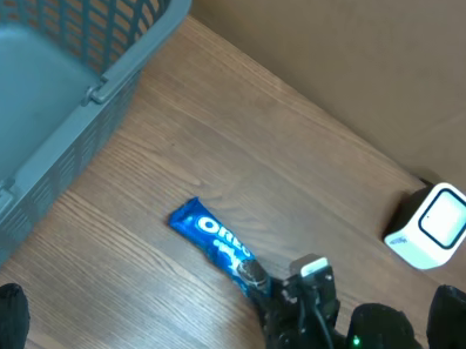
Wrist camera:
Q1. To center the gripper on the blue packet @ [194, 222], go left or right?
A1. left

Q2. What forward advance puts the fingertips level with the blue packet? Give it in cm.
A2. 37.5

